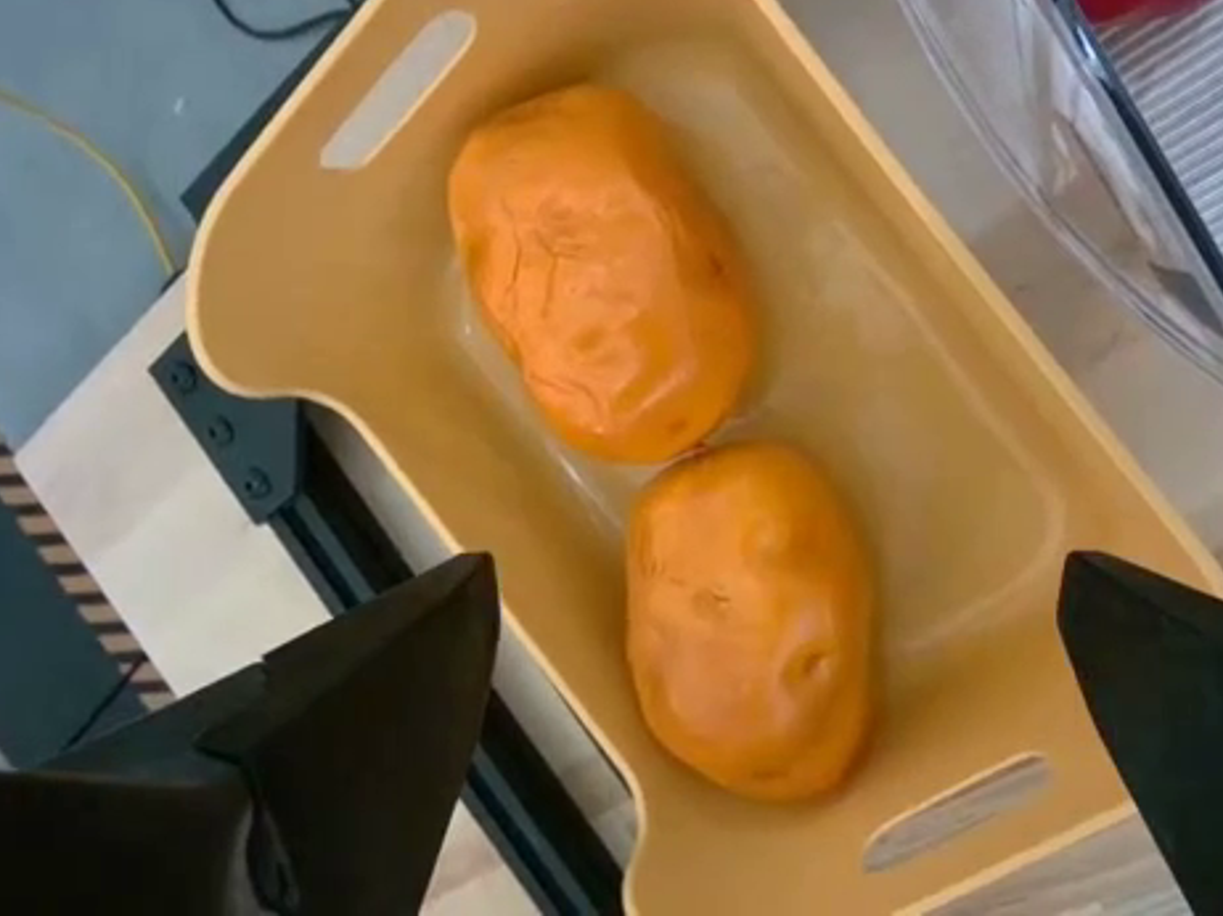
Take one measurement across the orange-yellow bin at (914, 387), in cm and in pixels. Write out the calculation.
True span: about 20.5 cm
Opposite edges: (360, 17), (1023, 863)
Apparent span = sqrt((1023 - 360)^2 + (863 - 17)^2) = 1075 px
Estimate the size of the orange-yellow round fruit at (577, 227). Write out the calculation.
True span: about 8.5 cm
Opposite edges: (507, 112), (704, 435)
Apparent span = sqrt((704 - 507)^2 + (435 - 112)^2) = 378 px
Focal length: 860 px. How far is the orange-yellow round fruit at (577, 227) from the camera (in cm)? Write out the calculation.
Depth = focal length * true span / apparent span = 860 * 8.5 / 378 = 19.3 cm
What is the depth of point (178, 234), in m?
1.326
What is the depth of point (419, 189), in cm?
21.1
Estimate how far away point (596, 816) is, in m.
0.281
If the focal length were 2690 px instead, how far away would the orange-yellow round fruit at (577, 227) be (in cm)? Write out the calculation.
Depth = focal length * true span / apparent span = 2690 * 8.5 / 378 = 60.5 cm
